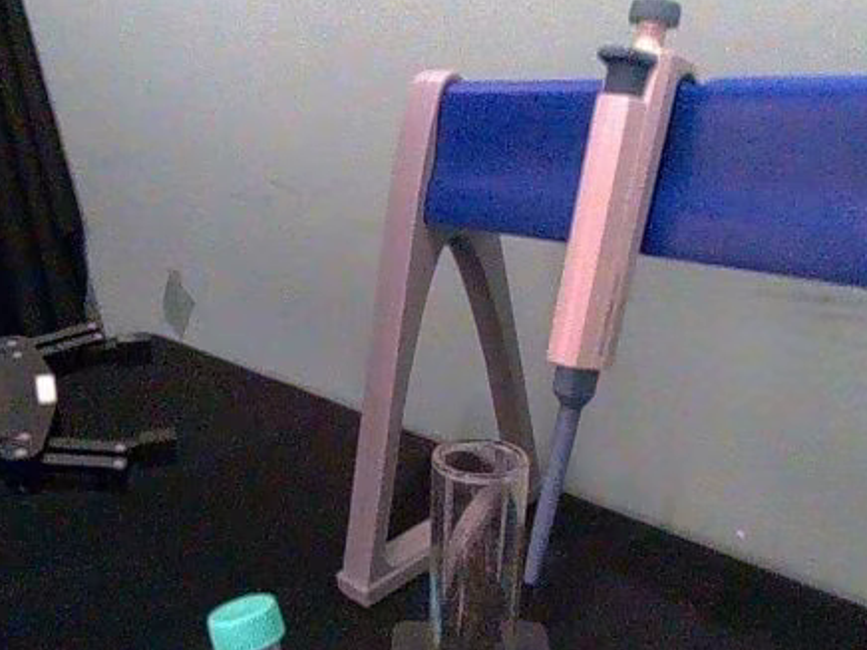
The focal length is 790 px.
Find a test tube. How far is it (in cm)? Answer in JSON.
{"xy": [474, 487], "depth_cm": 12.7}
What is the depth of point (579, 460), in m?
0.52
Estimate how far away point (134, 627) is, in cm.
42.3
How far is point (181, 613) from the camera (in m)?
0.43
